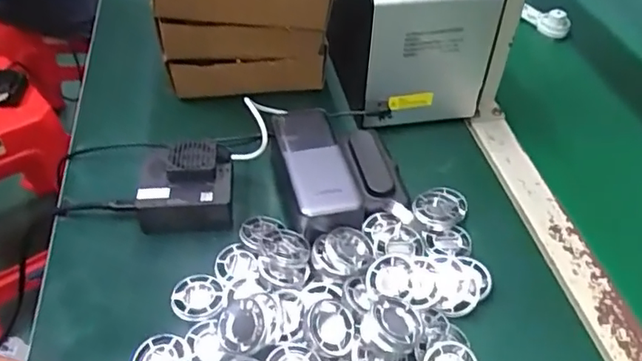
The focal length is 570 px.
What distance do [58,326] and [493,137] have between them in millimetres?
434

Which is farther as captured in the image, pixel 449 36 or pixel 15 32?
pixel 15 32

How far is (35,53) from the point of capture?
1200 millimetres

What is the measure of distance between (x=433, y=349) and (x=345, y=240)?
108 mm

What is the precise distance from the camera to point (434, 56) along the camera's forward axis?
1.735 feet

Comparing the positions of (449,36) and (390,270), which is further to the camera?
(449,36)

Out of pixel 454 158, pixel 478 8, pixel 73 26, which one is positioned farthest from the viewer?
pixel 73 26

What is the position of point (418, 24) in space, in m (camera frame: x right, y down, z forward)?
(0.086, -0.138, 0.500)

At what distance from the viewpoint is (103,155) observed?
0.526 meters

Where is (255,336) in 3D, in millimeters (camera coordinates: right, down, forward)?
(-44, 105, 383)

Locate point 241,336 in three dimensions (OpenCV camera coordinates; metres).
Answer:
(-0.054, 0.106, 0.386)

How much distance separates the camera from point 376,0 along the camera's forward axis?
0.494m

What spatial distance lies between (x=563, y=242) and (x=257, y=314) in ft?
0.895

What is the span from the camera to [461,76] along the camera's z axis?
55.1 centimetres

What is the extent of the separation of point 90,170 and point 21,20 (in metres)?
0.809

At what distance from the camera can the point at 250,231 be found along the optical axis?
459 mm

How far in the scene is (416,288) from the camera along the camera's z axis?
0.415 metres

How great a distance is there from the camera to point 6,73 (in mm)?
976

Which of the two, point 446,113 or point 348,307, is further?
point 446,113

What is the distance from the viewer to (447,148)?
571 mm

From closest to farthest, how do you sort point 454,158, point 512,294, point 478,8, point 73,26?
point 512,294
point 478,8
point 454,158
point 73,26

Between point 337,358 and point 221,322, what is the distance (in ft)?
0.280

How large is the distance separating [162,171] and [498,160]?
323 millimetres
